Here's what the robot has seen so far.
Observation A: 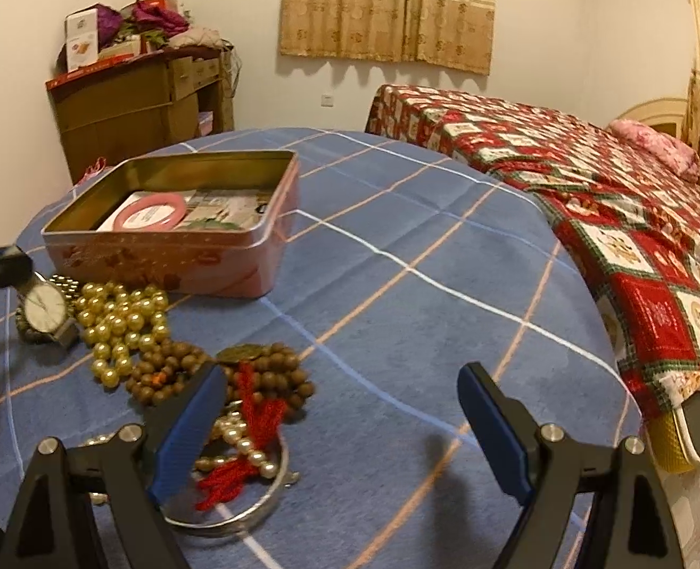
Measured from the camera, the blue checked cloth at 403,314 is 194 millimetres away.
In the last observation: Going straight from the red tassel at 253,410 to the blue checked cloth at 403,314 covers 105 millimetres.
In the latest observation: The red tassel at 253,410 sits 124 millimetres from the camera.
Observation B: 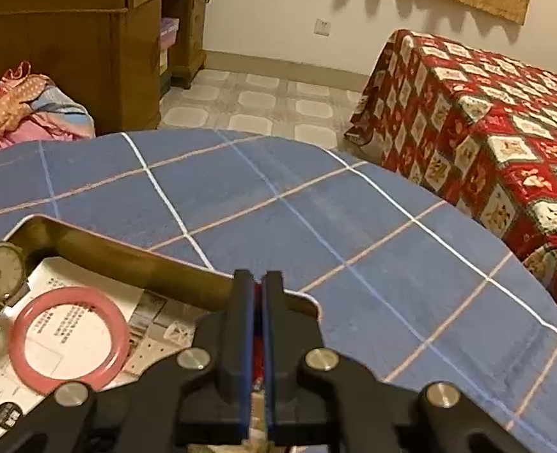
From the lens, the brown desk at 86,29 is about 947 millimetres away.
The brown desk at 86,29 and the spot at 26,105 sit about 291 millimetres from each other.
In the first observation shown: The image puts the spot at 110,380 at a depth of 135 millimetres.
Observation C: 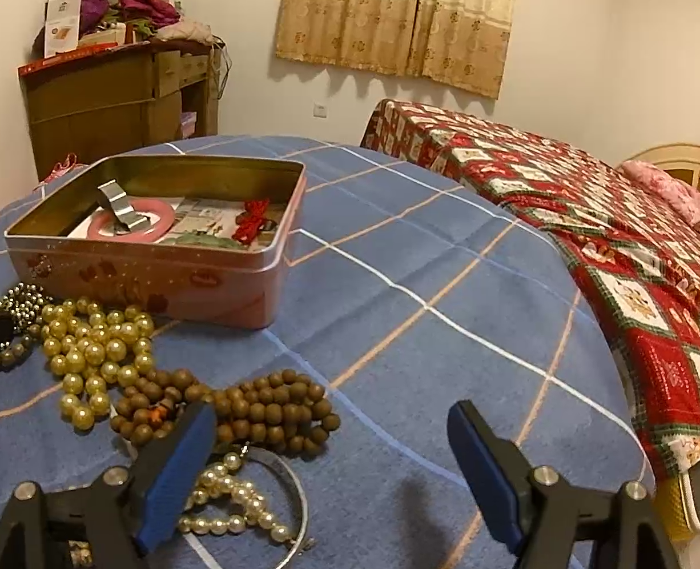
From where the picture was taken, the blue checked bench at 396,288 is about 233 millimetres away.
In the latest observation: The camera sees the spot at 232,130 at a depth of 2127 millimetres.
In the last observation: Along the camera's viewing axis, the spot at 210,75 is 1613 millimetres out.
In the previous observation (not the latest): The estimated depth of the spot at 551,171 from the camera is 500 millimetres.
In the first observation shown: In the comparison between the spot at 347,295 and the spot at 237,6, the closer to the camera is the spot at 347,295.
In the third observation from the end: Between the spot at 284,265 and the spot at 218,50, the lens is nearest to the spot at 284,265.
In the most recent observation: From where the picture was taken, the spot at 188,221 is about 267 millimetres away.
